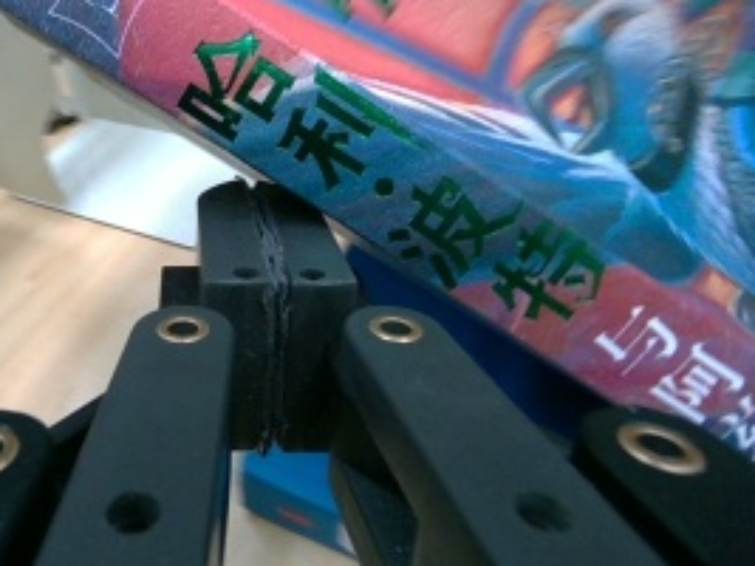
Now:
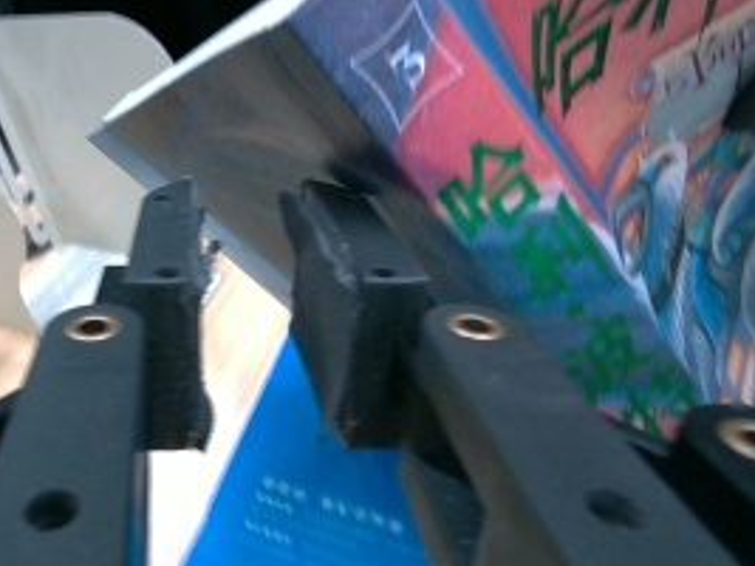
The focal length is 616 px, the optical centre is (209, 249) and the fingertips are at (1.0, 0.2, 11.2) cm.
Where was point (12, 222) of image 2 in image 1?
[39, 86]
